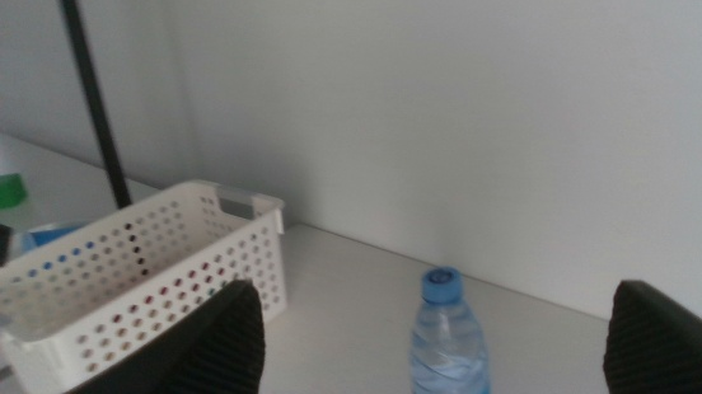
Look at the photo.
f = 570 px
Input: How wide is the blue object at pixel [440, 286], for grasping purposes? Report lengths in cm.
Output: That'd be about 2.9 centimeters.
